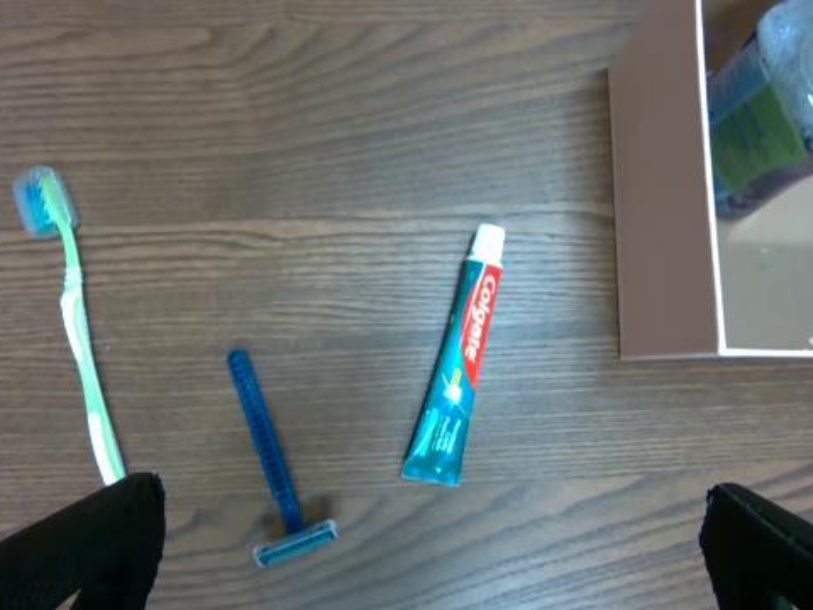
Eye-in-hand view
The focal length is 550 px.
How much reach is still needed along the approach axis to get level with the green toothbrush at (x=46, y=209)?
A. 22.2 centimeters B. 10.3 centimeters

A. 22.2 centimeters

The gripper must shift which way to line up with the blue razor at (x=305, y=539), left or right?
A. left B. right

A. left

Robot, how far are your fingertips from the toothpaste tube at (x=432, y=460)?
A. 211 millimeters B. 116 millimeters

A. 211 millimeters

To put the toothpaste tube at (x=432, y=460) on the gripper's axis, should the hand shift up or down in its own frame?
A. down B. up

A. down

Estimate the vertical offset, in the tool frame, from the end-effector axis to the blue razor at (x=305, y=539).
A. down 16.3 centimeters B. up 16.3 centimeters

A. down 16.3 centimeters

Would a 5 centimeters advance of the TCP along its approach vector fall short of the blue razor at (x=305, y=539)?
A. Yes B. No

A. Yes

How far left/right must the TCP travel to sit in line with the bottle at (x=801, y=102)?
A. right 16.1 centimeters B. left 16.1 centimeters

A. right 16.1 centimeters

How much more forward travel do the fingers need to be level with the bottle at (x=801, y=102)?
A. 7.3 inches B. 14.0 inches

A. 7.3 inches

